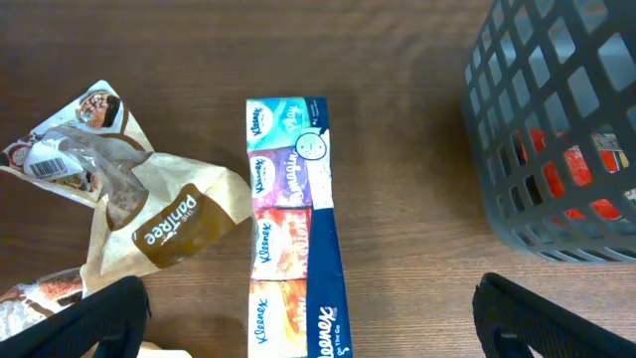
L/R offset to the crinkled packet at (x=299, y=314) from the tips (millimeters)?
Answer: left: 13
Robot, how far forward along the gripper's axis is the crinkled packet at (x=299, y=314) from your fingertips (millimeters)? Number only.
Answer: 92
